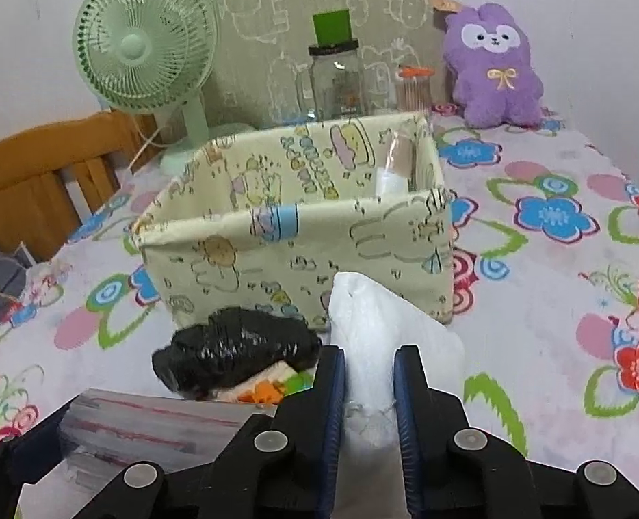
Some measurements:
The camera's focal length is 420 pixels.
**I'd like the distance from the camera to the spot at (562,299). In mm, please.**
259 millimeters

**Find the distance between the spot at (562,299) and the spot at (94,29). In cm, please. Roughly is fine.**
61 centimeters

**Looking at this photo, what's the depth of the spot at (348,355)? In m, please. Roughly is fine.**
0.12 meters

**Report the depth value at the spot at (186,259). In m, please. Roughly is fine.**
0.25 meters

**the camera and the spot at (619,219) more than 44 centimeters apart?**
no

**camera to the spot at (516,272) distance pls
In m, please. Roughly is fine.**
0.29 meters

